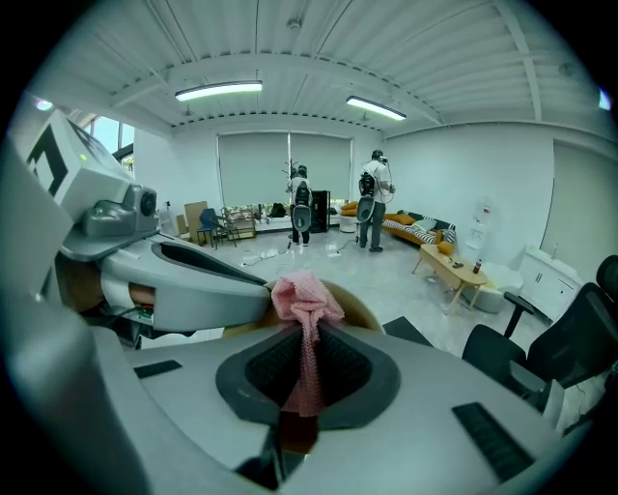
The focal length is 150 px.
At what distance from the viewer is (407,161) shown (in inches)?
118.30

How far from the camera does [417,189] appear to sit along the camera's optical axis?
2934 mm

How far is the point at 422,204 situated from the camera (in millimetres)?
2886

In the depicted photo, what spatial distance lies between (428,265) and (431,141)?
9.088 ft

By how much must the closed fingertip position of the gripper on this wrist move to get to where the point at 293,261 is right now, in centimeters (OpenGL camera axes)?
(-30.4, -15.4, -224.1)

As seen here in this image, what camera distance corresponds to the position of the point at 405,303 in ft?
4.62

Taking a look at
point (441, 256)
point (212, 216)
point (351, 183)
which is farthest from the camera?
point (351, 183)

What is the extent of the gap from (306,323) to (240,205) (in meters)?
3.89

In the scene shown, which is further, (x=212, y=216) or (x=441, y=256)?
(x=212, y=216)

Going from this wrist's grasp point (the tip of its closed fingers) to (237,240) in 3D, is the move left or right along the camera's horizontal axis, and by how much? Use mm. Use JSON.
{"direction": "left", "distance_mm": 1813}

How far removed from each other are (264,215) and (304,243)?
1.53 m

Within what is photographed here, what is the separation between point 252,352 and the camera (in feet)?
0.21

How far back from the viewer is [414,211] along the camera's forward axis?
3.12 meters

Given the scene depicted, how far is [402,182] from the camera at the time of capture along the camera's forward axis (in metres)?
3.32

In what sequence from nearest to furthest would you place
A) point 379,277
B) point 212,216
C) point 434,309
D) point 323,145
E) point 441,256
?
point 434,309 < point 441,256 < point 379,277 < point 212,216 < point 323,145

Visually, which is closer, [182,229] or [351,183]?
[182,229]

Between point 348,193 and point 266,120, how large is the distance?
2.89 m

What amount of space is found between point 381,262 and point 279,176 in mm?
3022

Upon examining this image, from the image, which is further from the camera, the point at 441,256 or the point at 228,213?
the point at 228,213

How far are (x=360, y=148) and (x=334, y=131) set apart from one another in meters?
0.89

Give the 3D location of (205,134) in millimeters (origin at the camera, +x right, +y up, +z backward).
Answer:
(-2421, 2580, -2345)

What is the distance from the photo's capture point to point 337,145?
339.7cm

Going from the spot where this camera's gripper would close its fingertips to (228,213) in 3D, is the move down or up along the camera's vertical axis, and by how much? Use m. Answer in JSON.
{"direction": "up", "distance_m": 0.917}

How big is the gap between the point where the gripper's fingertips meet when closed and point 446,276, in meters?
1.84

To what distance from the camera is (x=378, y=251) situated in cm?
260.8

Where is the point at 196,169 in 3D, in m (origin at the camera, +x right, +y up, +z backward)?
(-2.686, 1.839, -2.610)

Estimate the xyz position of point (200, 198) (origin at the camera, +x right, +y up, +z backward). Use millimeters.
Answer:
(-2687, 1206, -2898)
